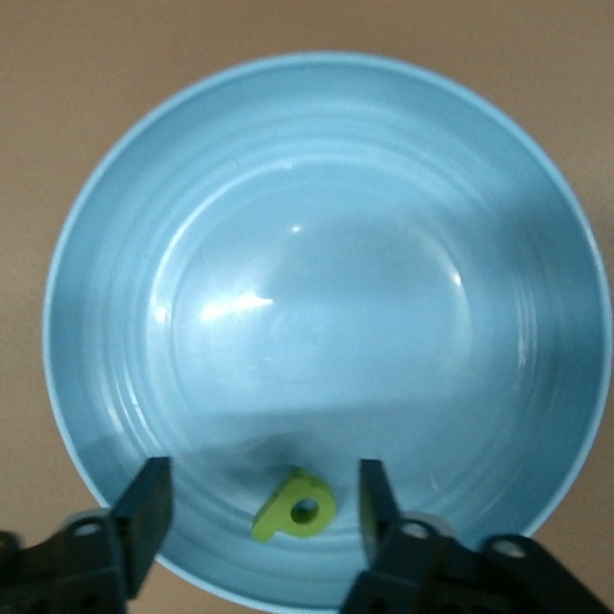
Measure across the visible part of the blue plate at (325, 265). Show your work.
Real size ≈ 19.6 cm
Opposite edges: (59, 424), (586, 221)
Size in the image = √((586 - 59)² + (424 - 221)²) = 565 px
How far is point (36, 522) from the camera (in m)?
0.214
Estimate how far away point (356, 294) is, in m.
0.194
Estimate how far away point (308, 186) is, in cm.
19.0
